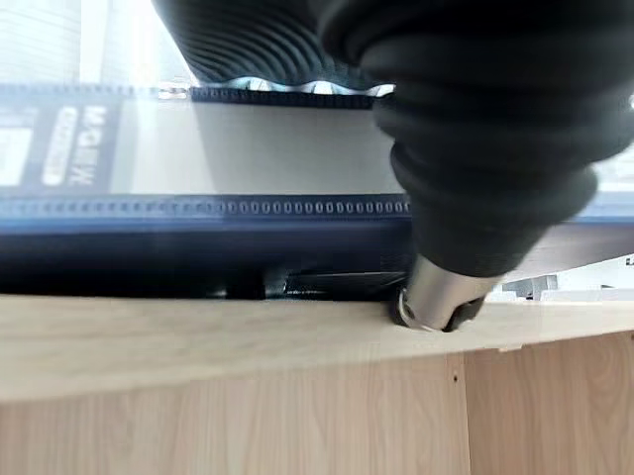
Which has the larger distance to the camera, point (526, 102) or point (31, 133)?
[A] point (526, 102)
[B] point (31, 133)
[B]

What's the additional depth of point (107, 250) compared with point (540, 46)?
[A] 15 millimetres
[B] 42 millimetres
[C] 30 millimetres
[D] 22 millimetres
[B]

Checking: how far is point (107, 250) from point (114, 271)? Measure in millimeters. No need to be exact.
17 millimetres

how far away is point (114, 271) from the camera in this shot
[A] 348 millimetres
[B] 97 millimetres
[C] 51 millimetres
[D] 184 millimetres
[B]

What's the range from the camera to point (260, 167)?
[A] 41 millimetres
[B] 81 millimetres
[B]

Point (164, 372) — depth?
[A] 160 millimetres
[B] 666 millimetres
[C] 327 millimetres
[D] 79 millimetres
[D]

